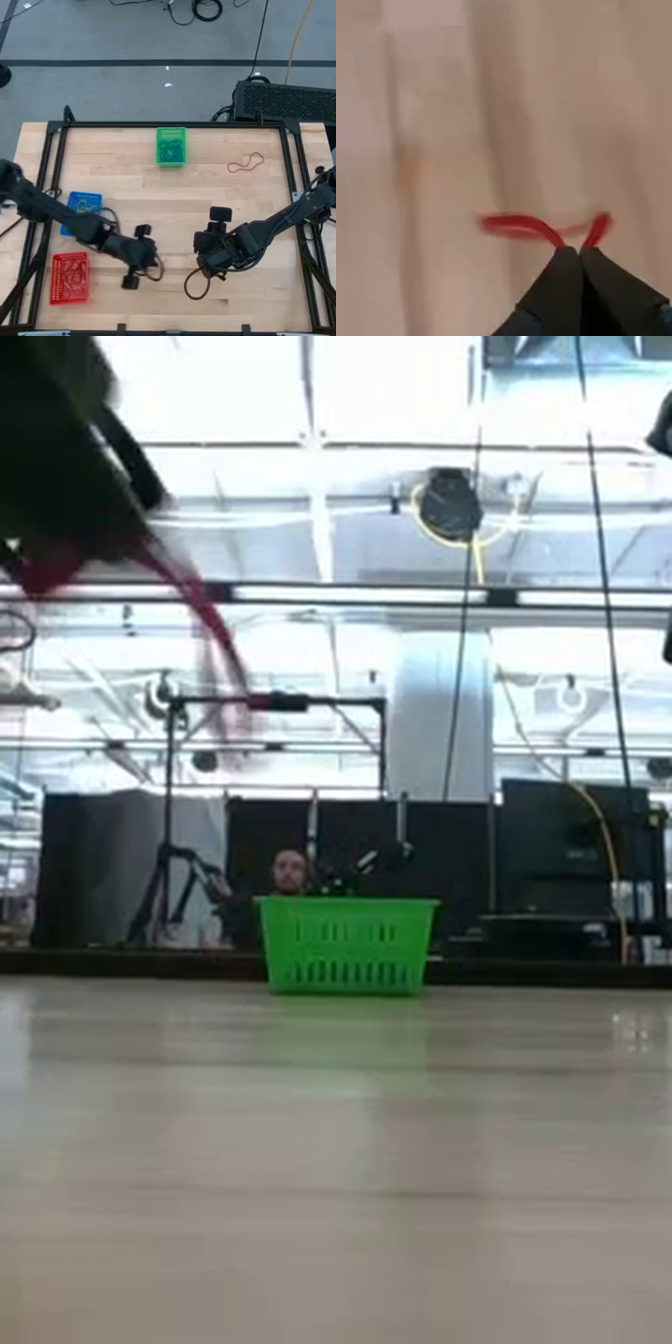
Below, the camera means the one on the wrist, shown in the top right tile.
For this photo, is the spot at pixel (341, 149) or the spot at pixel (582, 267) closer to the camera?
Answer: the spot at pixel (582, 267)
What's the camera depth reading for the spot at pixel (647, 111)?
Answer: 23.9 cm
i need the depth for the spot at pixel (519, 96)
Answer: 24.0 cm
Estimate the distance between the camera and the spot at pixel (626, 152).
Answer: 22.8 cm
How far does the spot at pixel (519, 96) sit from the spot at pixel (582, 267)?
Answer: 15.9 cm
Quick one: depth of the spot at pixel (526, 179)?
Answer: 21.9 cm
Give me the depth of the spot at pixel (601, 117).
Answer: 23.7 cm
